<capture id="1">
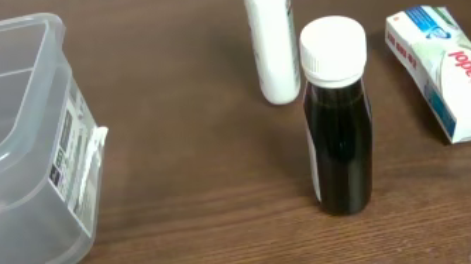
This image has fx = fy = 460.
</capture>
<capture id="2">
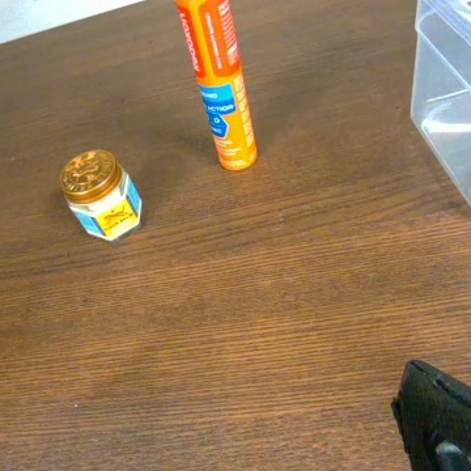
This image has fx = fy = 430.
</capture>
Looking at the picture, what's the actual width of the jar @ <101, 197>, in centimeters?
4.2
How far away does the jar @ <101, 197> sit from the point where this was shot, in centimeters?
26.3
